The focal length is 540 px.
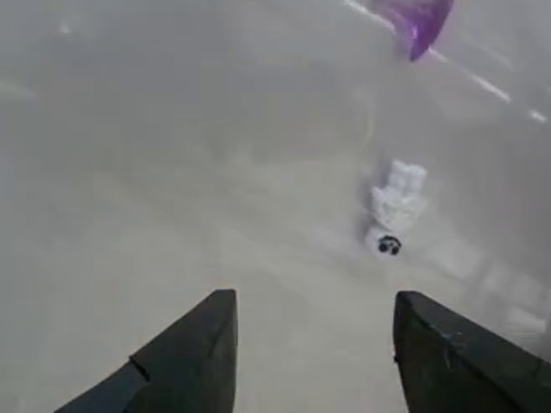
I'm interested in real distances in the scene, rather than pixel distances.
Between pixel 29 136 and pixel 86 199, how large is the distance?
1.01 inches

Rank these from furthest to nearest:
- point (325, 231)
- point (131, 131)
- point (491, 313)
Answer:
point (491, 313) > point (325, 231) > point (131, 131)

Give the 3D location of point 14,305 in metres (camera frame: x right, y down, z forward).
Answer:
(-0.089, 0.034, 0.183)

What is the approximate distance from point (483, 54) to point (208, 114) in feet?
0.304

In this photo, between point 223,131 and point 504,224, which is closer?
point 223,131

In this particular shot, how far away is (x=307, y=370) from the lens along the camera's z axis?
0.687 ft

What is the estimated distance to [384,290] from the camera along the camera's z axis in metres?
0.203

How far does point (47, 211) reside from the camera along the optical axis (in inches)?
6.90

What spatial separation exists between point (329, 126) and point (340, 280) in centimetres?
5.7

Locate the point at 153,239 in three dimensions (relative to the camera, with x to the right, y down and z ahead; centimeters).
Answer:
(-4.1, 1.1, 18.4)

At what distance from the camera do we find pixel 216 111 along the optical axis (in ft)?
0.570

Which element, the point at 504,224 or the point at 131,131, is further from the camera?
the point at 504,224

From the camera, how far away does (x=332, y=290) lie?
0.656 ft

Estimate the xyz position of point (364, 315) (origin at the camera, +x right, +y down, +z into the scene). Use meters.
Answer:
(0.034, 0.041, 0.205)

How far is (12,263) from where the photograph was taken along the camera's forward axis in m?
0.179

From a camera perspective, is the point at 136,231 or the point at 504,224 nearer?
the point at 136,231

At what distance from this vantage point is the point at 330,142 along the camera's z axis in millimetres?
183

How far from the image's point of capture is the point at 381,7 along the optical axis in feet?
0.563

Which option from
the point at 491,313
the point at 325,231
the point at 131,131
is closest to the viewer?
the point at 131,131

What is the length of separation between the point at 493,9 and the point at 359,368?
0.138 metres

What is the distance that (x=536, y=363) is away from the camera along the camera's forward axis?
0.243 ft

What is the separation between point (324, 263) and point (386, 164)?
41mm

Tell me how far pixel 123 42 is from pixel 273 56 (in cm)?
4.5
